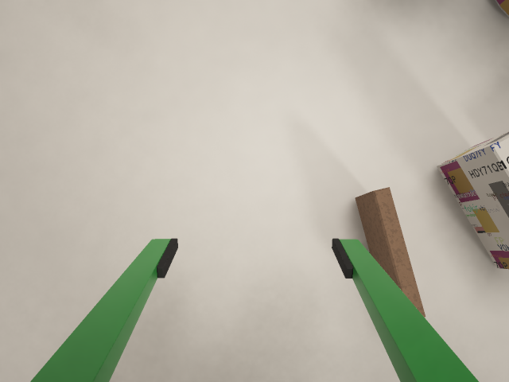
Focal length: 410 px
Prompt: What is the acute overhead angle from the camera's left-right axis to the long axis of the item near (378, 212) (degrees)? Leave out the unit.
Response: 77

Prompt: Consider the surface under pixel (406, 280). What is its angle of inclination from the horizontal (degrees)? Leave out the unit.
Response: 0

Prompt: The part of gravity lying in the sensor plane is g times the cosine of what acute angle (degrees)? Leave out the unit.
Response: 82

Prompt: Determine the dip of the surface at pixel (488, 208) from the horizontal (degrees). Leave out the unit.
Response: 90

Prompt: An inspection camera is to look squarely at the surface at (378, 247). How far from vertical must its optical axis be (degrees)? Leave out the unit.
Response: 90

